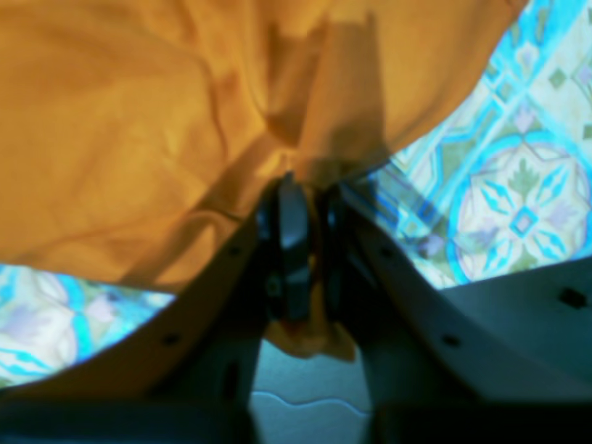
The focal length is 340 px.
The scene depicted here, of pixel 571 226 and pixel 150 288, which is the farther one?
pixel 571 226

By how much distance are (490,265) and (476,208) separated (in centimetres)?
3.2

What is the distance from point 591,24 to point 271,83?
0.511ft

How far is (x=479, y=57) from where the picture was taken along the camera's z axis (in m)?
0.135

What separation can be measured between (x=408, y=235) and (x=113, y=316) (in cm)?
12.9

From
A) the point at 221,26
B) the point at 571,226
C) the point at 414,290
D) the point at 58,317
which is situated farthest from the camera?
the point at 571,226

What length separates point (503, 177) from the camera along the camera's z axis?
0.158 meters

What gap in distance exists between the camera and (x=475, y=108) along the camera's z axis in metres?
0.149

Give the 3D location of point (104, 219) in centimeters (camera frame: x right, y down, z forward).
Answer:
(-6.7, -0.1, 11.9)

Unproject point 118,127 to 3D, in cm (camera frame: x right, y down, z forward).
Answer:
(-6.0, -3.2, 11.6)

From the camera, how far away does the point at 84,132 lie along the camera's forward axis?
0.114 m

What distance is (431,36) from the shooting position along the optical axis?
12.1 centimetres

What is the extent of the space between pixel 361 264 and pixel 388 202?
0.075m

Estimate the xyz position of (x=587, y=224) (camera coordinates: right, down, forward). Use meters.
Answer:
(0.154, 0.001, 0.172)

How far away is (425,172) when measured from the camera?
0.494 ft

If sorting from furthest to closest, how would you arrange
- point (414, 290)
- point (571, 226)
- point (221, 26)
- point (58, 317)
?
point (571, 226)
point (58, 317)
point (221, 26)
point (414, 290)

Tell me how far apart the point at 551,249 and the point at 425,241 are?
0.074 metres

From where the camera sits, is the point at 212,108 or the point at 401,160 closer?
the point at 212,108

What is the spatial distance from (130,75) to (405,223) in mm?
123

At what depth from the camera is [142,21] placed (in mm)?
111

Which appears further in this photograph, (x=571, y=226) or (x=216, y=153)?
(x=571, y=226)

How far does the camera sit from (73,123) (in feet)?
0.371

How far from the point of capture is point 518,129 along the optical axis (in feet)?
0.508
